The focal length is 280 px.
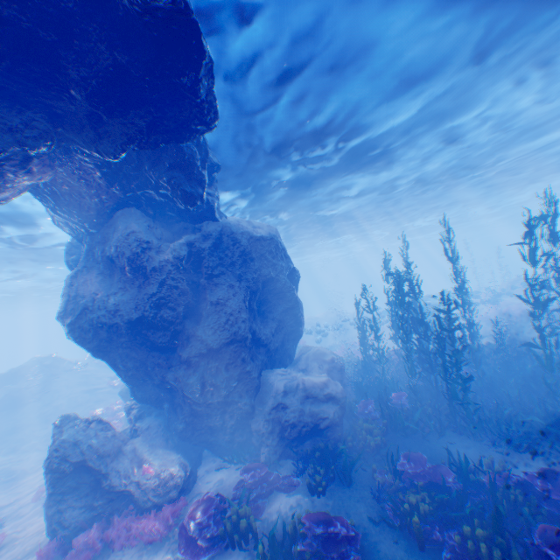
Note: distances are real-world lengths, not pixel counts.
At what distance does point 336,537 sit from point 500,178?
27221mm

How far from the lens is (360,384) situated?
13938 mm

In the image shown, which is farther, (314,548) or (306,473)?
(306,473)

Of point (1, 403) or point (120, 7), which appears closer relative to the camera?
point (120, 7)

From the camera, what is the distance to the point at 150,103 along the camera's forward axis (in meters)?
6.48

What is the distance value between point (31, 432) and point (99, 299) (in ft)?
61.1

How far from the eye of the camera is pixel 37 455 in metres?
18.4

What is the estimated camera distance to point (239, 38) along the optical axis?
688 centimetres

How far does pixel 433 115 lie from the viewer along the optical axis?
1179 cm

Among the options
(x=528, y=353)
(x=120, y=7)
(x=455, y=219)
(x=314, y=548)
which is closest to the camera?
(x=120, y=7)

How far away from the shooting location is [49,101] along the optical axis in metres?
6.09

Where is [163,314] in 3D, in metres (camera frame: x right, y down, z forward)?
(-4.26, 1.26, 10.20)

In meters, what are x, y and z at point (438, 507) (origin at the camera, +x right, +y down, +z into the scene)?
(4.25, 6.07, 7.49)

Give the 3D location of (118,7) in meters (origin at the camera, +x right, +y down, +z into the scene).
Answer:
(-2.94, -4.97, 5.11)

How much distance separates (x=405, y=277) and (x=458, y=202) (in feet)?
75.9

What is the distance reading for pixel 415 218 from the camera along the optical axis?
33.3m

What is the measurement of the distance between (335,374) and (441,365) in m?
4.66

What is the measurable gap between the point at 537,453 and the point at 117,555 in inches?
504

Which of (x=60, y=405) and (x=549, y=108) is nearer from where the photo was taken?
(x=549, y=108)

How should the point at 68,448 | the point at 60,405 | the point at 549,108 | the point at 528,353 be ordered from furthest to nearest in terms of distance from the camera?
the point at 60,405
the point at 528,353
the point at 549,108
the point at 68,448

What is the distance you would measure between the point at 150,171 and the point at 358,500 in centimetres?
1170

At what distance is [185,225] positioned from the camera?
1175cm

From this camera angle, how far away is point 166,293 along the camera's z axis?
10.2 m
